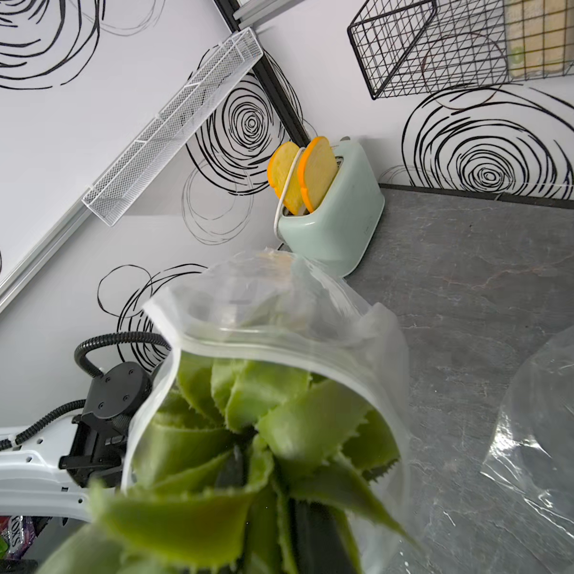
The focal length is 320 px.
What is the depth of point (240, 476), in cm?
7.6
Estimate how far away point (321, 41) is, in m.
0.609
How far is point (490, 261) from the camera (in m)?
0.515
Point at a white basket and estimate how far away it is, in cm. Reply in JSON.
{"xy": [120, 184], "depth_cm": 61.0}
